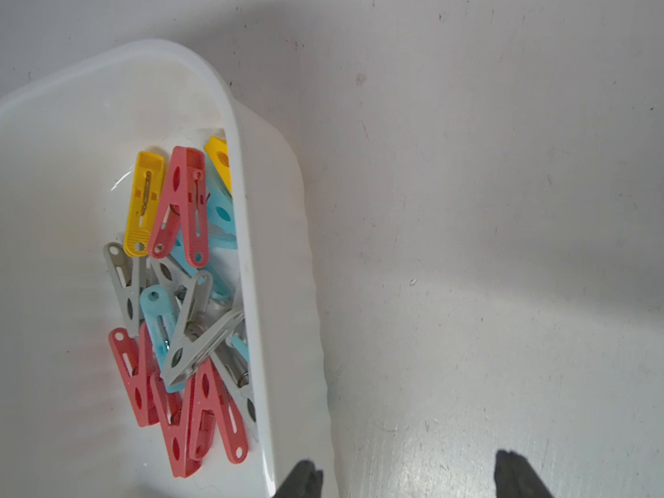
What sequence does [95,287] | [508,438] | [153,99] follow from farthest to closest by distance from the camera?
[95,287]
[153,99]
[508,438]

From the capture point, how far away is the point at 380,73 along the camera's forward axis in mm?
180

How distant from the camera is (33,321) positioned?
0.216 m

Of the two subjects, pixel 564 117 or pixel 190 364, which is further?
pixel 190 364

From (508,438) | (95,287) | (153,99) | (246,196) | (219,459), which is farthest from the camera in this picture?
(95,287)

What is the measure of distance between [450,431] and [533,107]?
0.136 metres

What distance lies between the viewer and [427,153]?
173mm

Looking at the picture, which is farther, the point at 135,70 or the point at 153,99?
the point at 153,99

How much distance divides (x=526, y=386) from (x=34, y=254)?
252 mm

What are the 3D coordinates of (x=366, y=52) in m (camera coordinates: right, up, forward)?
(0.017, 0.087, 0.183)

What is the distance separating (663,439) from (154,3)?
0.317 m

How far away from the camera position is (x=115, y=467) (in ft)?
0.765

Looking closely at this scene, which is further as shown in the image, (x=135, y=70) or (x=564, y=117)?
(x=135, y=70)

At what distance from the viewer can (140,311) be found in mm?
224

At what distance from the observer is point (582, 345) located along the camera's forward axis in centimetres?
15.1

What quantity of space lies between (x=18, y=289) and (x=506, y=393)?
242mm

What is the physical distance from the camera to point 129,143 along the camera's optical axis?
8.91 inches

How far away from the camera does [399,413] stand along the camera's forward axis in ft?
0.589

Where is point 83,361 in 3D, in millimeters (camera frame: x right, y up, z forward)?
(-138, -58, 231)

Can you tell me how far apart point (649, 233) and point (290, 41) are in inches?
7.09

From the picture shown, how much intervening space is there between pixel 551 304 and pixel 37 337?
9.92 inches

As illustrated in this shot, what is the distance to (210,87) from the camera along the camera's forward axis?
145 millimetres

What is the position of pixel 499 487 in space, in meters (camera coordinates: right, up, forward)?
(0.039, -0.051, 0.087)
